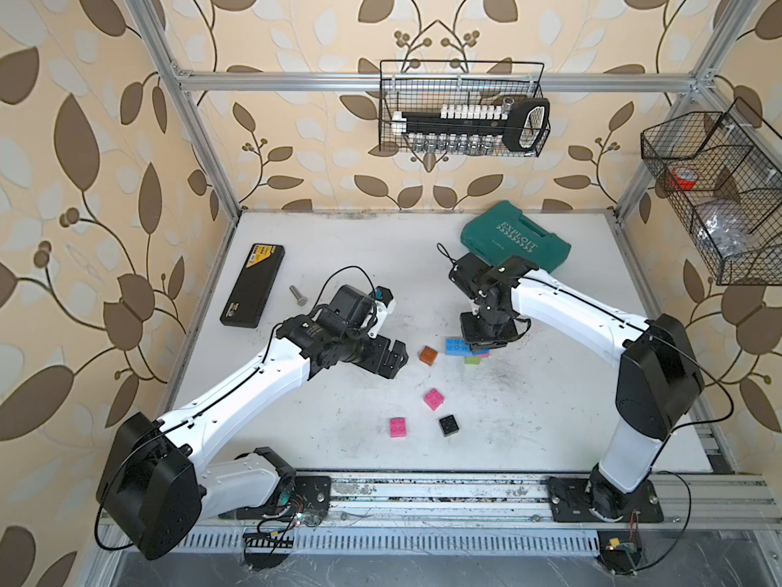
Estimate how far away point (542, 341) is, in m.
0.96
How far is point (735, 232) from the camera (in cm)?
73.1
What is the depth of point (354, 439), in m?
0.83
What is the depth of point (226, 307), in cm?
99.8
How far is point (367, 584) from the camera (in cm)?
68.2
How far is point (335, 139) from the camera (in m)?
1.05
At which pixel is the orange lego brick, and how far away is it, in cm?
(427, 354), 93.0 cm
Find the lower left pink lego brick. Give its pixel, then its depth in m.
(399, 426), 0.825 m
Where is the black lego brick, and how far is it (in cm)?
(448, 424), 82.8 cm
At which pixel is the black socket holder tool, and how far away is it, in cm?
(522, 124), 84.9 cm
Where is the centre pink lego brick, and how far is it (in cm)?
(434, 398), 87.0 cm
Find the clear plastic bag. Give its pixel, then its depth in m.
(725, 232), 0.711 m
